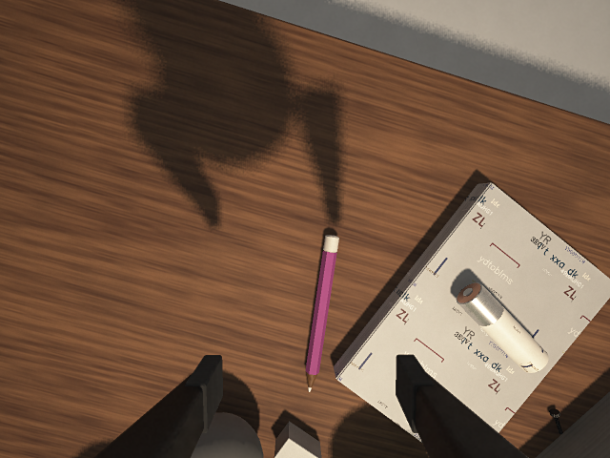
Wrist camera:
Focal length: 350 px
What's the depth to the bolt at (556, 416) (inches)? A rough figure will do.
11
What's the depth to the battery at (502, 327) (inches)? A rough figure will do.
9
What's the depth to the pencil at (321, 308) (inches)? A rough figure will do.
10
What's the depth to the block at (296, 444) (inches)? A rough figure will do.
10
